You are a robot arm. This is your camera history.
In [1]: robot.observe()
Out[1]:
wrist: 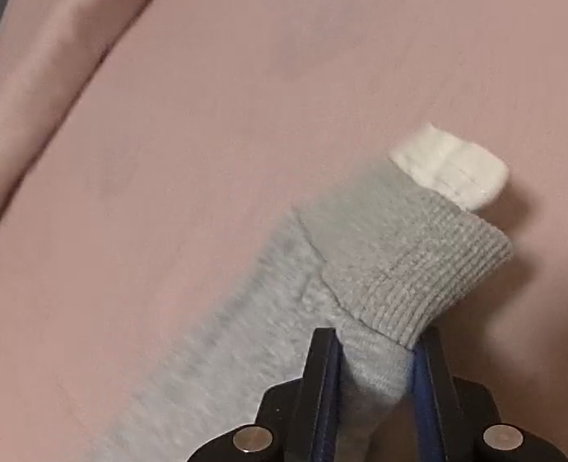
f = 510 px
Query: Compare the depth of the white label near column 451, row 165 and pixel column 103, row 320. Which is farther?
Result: pixel column 103, row 320
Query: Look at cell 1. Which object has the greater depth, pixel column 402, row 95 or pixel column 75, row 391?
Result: pixel column 75, row 391
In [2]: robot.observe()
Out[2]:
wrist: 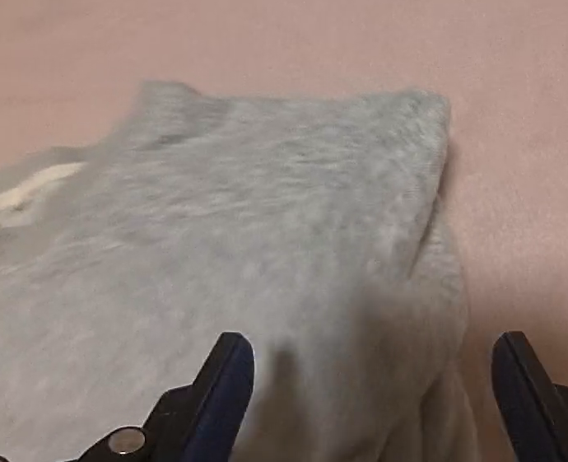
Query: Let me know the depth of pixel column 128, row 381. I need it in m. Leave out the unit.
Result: 0.171
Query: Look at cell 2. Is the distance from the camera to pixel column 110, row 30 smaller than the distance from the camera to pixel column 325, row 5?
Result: no
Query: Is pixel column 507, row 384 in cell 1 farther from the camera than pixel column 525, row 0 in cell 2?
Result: no
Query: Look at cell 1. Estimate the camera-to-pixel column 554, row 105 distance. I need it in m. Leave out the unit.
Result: 0.190
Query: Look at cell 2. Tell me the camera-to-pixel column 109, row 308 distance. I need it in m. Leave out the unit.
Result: 0.187
